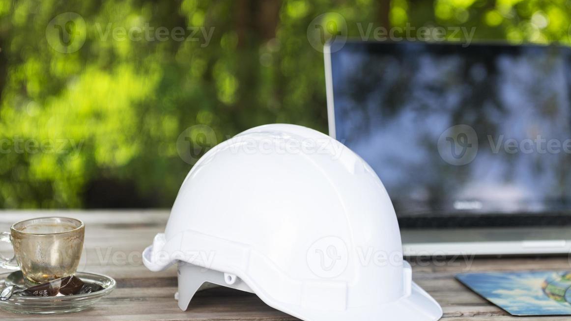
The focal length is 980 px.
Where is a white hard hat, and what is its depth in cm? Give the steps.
Pixel: (295, 232)
Endpoints: (182, 185), (441, 310)
Apparent size = sqrt((441 - 182)^2 + (310 - 185)^2) = 288 px
Physical size ≈ 26.2 cm
Distance = focal length * physical size / apparent size = 980 * 26.2 / 288 = 89.2 cm
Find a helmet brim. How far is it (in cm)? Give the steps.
Pixel: (373, 315)
Endpoints: (266, 303), (441, 312)
Apparent size = sqrt((441 - 266)^2 + (312 - 303)^2) = 175 px
Physical size ≈ 15.9 cm
Distance = focal length * physical size / apparent size = 980 * 15.9 / 175 = 89.0 cm
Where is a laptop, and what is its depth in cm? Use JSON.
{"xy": [477, 146], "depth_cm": 128.9}
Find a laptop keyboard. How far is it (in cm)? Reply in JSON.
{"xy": [501, 221], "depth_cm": 126.2}
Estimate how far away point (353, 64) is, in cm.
126.6
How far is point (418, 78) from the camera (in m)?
1.293
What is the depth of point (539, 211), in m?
1.271
